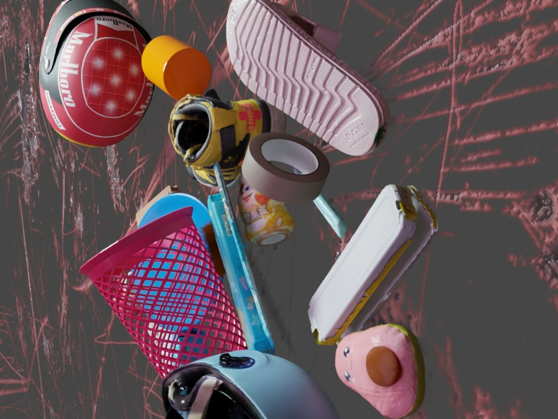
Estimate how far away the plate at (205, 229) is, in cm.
106.8
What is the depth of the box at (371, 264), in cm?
66.8
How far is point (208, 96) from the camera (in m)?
0.991
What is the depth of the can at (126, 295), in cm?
131.5
